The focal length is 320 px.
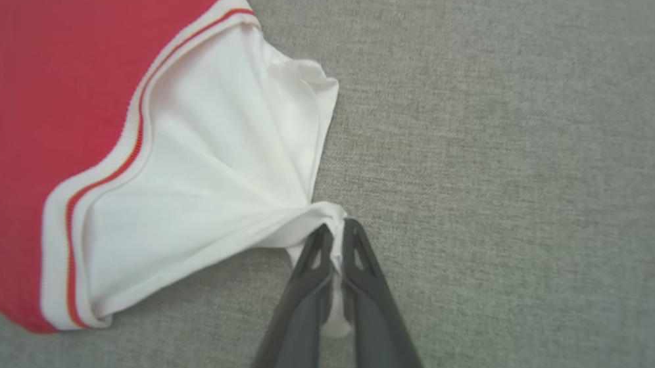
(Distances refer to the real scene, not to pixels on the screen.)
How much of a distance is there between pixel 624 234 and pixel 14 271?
21.6 cm

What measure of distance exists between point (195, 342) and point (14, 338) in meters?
0.074

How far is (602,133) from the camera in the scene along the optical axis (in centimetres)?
12.2

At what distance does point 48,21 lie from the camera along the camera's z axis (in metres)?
0.158

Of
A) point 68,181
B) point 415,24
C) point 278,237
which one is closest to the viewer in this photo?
point 278,237

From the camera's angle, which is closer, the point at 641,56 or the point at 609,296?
the point at 609,296

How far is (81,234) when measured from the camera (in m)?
0.109

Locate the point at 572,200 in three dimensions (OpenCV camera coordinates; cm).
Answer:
(8.7, 0.6, 11.3)

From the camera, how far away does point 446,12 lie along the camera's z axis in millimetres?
151

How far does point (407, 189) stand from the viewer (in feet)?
0.391

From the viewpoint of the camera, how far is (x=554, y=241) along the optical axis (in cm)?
10.9

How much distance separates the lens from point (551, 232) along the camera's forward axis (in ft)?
0.361

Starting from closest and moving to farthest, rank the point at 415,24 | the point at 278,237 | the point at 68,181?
the point at 278,237 → the point at 68,181 → the point at 415,24

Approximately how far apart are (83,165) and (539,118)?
6.99 inches

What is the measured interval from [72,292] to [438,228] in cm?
12.6

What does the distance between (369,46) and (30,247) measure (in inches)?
6.12

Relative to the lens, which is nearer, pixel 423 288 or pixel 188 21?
pixel 423 288

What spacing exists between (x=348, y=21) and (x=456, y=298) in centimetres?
12.7

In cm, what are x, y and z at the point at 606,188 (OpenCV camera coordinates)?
(9.9, 0.1, 11.4)

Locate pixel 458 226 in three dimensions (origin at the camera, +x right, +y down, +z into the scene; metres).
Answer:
(0.046, 0.015, 0.113)

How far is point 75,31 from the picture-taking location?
153 millimetres

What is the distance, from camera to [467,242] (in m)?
0.111
